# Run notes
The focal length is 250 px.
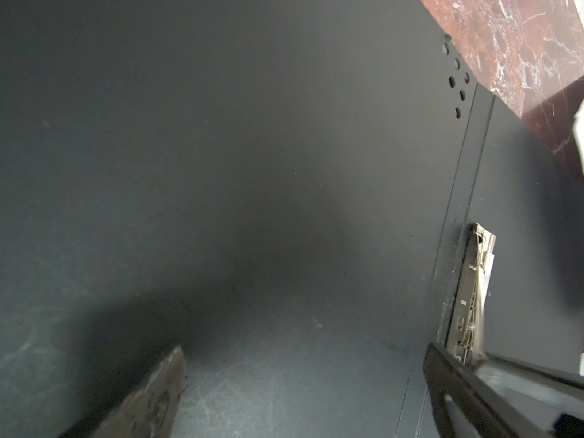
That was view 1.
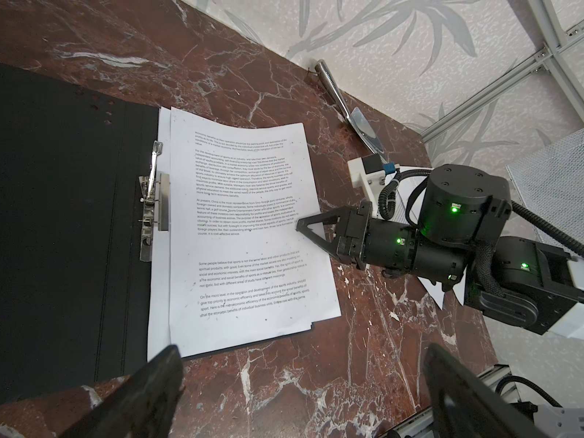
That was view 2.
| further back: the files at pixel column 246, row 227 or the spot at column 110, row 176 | files at pixel column 246, row 227 |
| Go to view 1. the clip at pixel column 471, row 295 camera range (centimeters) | 17.7 |
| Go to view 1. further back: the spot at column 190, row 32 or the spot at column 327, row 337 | spot at column 327, row 337 |
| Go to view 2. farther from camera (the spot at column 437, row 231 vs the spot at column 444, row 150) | spot at column 444, row 150 |
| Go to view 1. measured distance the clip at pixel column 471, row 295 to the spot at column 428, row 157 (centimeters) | 10.2 |
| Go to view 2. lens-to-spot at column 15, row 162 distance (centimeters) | 25.4 |
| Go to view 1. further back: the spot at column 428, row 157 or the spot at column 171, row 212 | spot at column 428, row 157 |
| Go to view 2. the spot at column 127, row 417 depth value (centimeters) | 6.9 |
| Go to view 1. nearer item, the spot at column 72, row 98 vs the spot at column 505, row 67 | spot at column 72, row 98 |
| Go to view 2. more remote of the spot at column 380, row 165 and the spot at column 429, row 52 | spot at column 429, row 52 |
